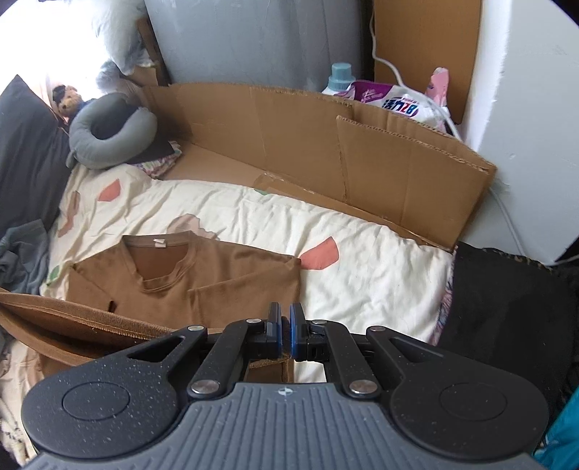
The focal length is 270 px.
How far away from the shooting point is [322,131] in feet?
1.43

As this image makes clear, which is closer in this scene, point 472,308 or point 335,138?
point 472,308

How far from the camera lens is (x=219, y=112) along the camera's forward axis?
22.97 inches

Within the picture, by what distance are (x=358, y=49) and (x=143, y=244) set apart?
0.70 meters

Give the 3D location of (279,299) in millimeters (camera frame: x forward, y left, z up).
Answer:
(423, 11, -88)

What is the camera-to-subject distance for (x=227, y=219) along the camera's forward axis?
542 mm

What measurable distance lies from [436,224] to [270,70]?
430 millimetres

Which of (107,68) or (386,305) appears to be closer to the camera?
(386,305)

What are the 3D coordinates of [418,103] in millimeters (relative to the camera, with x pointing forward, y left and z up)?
(350, -211, 225)

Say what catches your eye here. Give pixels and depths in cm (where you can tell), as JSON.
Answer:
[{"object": "raised brown band", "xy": [72, 318]}, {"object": "black cloth", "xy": [507, 307], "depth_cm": 25.3}]

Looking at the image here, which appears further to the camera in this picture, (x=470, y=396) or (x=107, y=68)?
(x=107, y=68)

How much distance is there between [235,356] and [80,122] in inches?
35.14

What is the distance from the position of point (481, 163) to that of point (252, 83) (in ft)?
1.52

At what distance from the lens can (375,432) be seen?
41mm

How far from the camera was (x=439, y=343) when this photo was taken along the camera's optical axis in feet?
0.85

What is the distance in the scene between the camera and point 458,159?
0.28 metres

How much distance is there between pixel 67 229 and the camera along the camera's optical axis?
0.61 m

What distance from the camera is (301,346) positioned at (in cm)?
9.5
